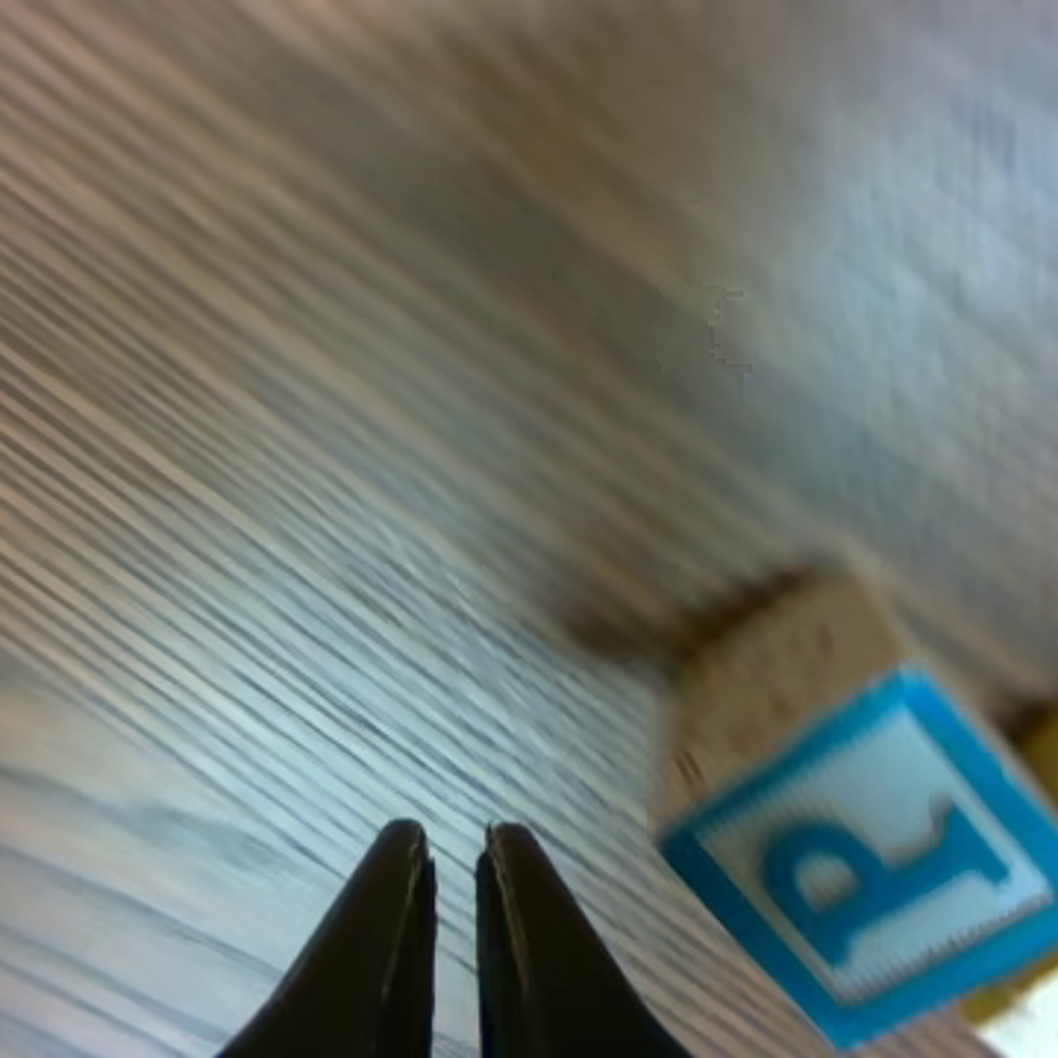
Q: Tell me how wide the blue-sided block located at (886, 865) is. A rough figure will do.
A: Approximately 3 centimeters
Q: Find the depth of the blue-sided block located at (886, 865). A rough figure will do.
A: Approximately 8 centimeters
